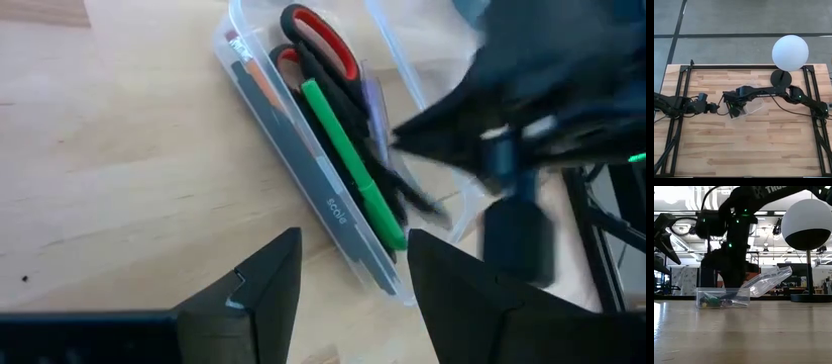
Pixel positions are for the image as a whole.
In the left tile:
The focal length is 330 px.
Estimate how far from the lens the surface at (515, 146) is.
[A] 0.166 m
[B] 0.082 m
[A]
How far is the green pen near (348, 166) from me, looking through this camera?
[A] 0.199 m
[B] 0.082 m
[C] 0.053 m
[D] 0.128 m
[A]
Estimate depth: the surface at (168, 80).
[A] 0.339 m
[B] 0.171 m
[B]
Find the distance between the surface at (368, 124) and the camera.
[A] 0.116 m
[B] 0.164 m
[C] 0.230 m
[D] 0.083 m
[C]
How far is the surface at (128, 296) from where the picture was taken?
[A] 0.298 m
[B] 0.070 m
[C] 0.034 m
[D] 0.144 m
[D]
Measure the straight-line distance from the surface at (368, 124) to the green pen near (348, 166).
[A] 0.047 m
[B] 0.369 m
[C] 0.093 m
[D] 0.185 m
[A]
